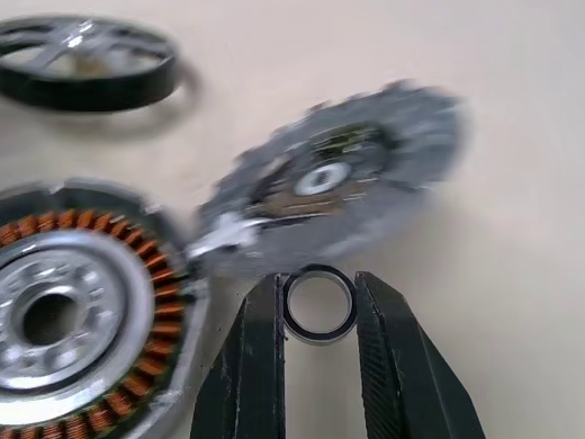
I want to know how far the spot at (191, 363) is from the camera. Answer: 0.12 m.
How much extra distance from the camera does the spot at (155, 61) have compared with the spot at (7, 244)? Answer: 0.07 m.
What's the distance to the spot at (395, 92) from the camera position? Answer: 0.14 m.
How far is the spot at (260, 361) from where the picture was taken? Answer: 0.07 m.
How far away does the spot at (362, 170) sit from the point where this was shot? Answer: 0.13 m.
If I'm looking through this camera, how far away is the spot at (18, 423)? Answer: 0.10 m.
